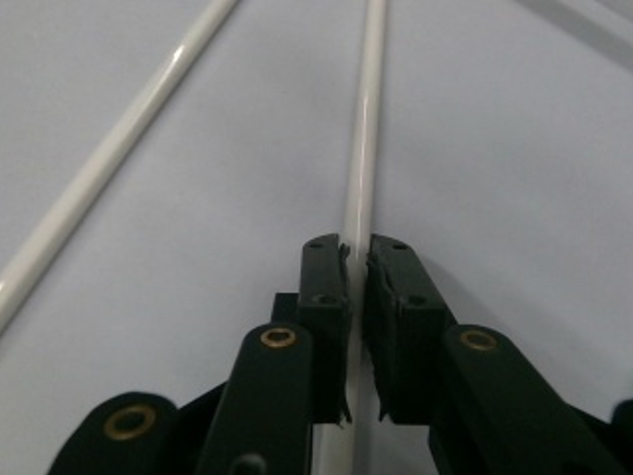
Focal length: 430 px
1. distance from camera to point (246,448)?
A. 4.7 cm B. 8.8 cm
A
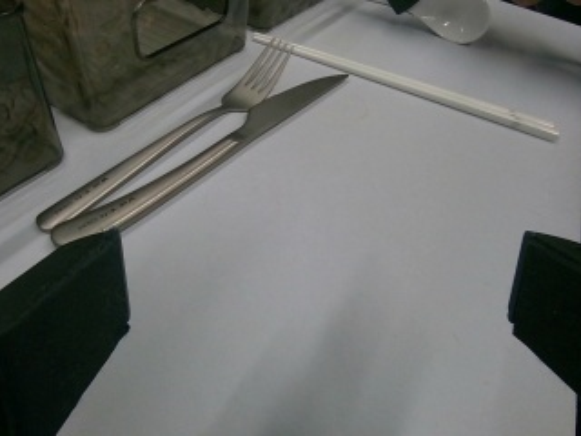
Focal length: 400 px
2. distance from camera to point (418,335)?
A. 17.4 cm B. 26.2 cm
A
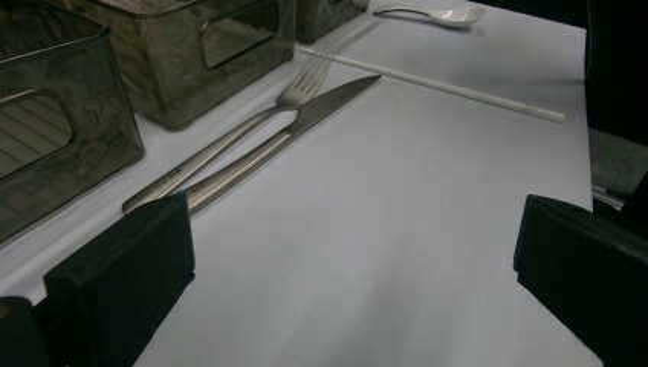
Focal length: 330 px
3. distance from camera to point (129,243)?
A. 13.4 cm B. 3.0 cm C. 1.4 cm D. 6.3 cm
D
